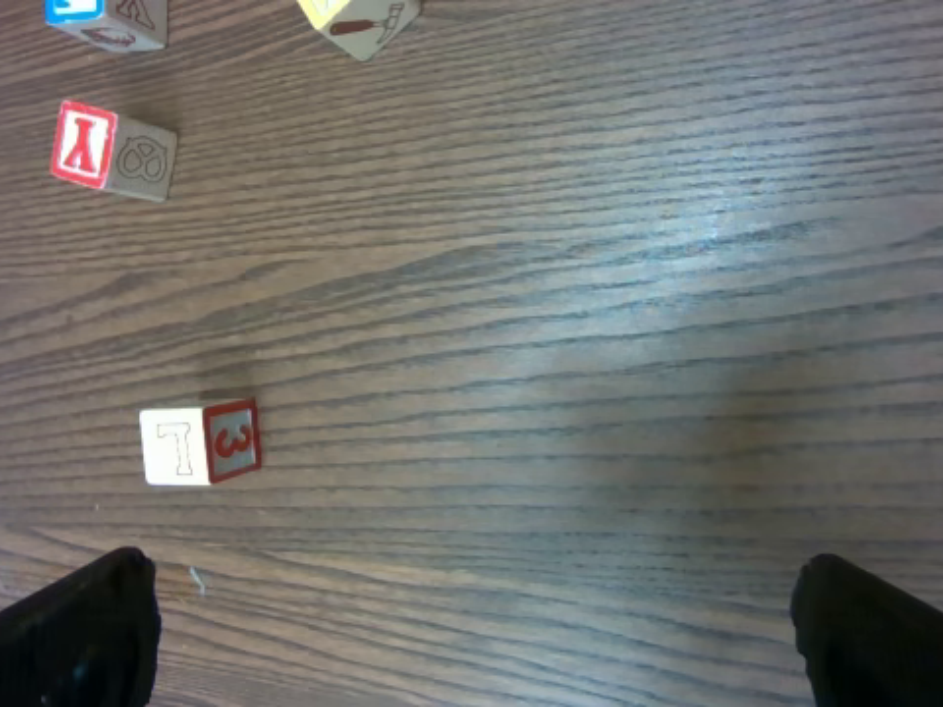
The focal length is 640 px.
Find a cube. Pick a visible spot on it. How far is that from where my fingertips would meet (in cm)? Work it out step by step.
Where the fingertips would meet: at (490, 584), depth: about 9.5 cm
Cube: at (203, 440), depth: about 23.4 cm
Forward = object depth - fingertip depth = 23.4 - 9.5 = 13.9 cm
Right of the fingertips: about -10.6 cm
Down from the fingertips: about -0.2 cm
Straight-line distance = sqrt(forward^2 + right^2 + down^2) = sqrt(13.9^2 + (-10.6)^2 + (-0.2)^2) = 17.5 cm
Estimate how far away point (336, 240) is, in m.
0.246
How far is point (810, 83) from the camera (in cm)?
19.0
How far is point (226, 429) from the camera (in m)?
0.245
